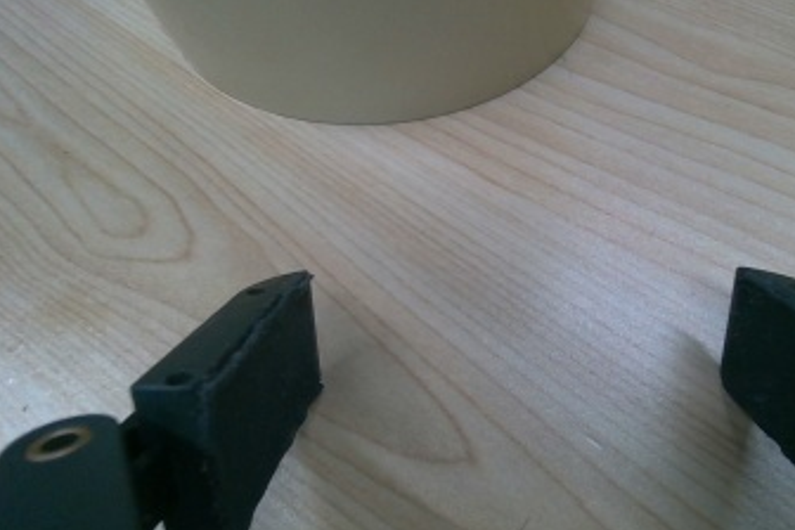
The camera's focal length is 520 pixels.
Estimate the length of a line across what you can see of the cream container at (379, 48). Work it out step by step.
Real span ≈ 10.2 cm
Opposite edges: (181, 50), (564, 50)
Span in pixels = 564 − 181 = 383 px
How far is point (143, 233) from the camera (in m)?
0.117
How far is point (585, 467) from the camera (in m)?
0.093
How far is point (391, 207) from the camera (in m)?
0.120
